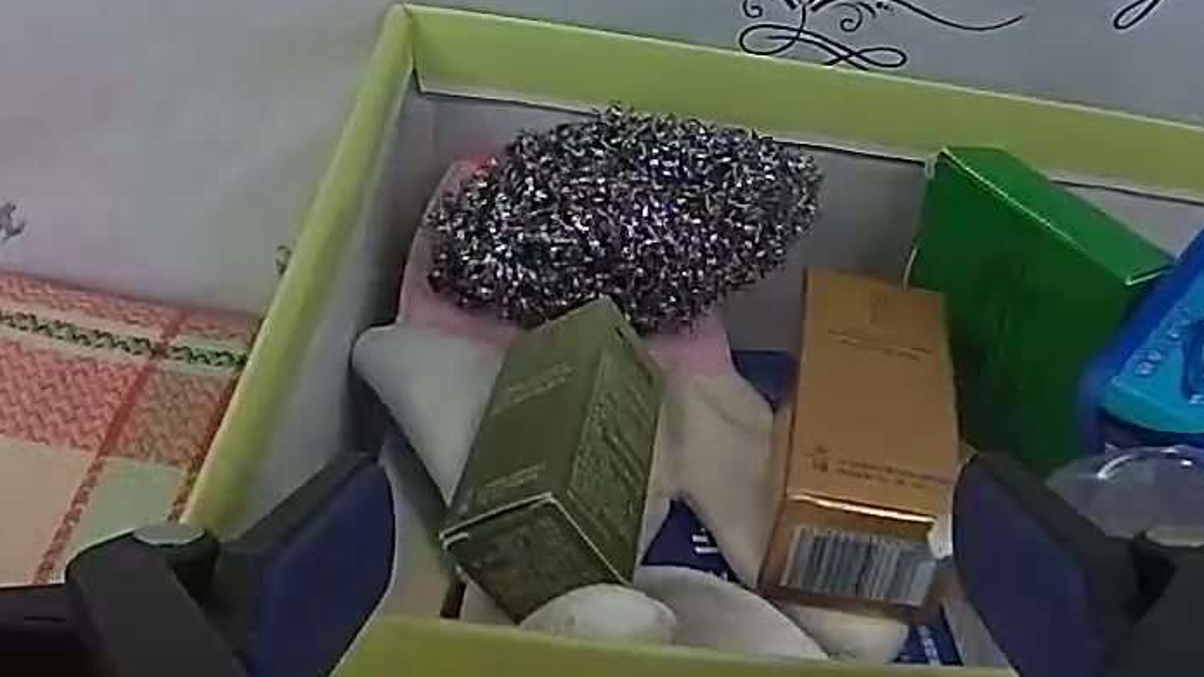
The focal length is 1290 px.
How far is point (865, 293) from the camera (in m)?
0.263
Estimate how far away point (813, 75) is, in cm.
28.5
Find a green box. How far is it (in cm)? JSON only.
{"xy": [550, 494], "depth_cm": 19.8}
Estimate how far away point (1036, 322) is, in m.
0.261
